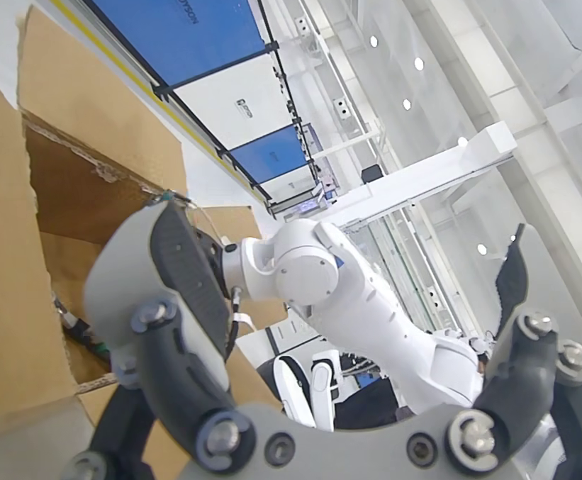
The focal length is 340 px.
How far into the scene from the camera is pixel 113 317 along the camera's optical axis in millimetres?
89

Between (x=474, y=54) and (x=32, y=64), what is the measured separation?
18.718ft

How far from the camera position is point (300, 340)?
3.36m

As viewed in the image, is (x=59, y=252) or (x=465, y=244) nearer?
(x=59, y=252)

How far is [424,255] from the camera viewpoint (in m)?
7.02

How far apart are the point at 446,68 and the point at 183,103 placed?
4346 mm

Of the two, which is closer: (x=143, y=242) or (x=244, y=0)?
(x=143, y=242)

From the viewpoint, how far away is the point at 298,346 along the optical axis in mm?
3351

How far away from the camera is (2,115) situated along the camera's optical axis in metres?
0.28

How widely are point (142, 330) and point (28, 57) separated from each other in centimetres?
36.8

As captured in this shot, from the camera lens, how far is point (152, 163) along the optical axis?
49.9 centimetres

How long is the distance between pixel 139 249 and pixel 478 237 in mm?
7376

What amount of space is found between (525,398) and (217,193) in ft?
12.63

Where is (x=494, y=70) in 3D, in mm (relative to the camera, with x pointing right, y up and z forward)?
(2985, 2523, 4382)

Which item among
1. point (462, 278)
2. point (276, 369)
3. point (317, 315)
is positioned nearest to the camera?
point (317, 315)

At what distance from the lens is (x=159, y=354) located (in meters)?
0.08

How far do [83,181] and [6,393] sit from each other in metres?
0.28

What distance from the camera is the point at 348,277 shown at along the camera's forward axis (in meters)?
0.40

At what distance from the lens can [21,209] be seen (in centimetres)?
27.2

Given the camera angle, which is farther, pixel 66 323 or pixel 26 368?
pixel 66 323

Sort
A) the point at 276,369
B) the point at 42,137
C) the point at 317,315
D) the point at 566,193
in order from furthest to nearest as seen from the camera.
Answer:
the point at 566,193
the point at 276,369
the point at 317,315
the point at 42,137

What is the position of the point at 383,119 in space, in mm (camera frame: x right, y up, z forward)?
(1995, 2645, 7039)

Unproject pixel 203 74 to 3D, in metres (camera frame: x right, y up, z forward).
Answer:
(-0.788, 1.494, 3.082)
